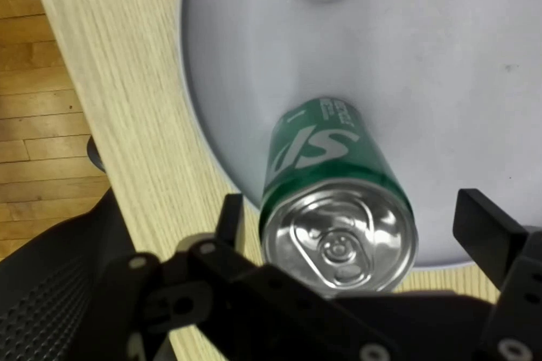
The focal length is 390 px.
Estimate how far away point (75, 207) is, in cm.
109.9
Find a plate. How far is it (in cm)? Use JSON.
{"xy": [467, 57], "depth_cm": 21.1}
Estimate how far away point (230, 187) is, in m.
0.248
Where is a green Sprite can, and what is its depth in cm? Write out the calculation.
Position in the image: (338, 228)
Edge pixels: (262, 204), (401, 189)
Size in pixels = sqrt((401 - 262)^2 + (204 - 189)^2) = 140 px
Real size: about 4.9 cm
Depth = focal length * real size / size in pixels = 390 * 4.9 / 140 = 13.7 cm
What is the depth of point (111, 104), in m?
0.232
